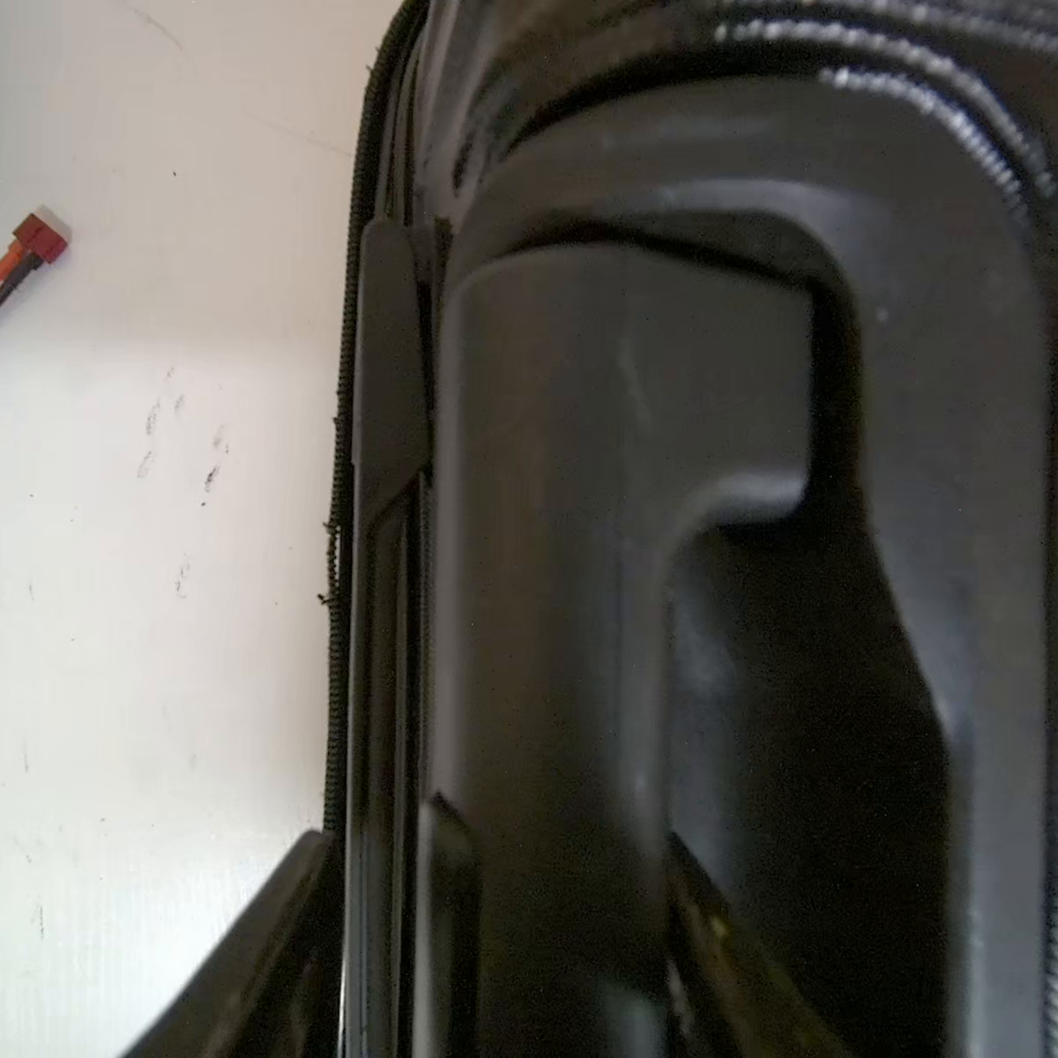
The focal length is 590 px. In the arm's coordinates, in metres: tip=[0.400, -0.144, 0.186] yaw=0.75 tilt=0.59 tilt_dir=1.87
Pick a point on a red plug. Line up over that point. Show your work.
Red plug: at (38, 236)
Going straight down, the gripper lands at: (382, 671)
Gap right in the image ≈ -0.129 m
Gap up in the image ≈ 0.157 m
Image right, in the arm's axes = (cos(yaw), sin(yaw)) = (cos(0.75), sin(0.75)) = (0.732, 0.682)
Image up, in the arm's axes = (-sin(yaw), cos(yaw)) = (-0.682, 0.732)
Move = gap right × image right + gap up × image up = -0.129 × (0.732, 0.682) + 0.157 × (-0.682, 0.732) = (-0.202, 0.027) m
Goal = tip + move = (0.400, -0.144) + (-0.202, 0.027) = (0.198, -0.117) m
Distance to move = √((-0.202)² + 0.027²) = 0.204 m
Already lined up (within 0.02 m)? 0.204 ≥ 0.02, so no
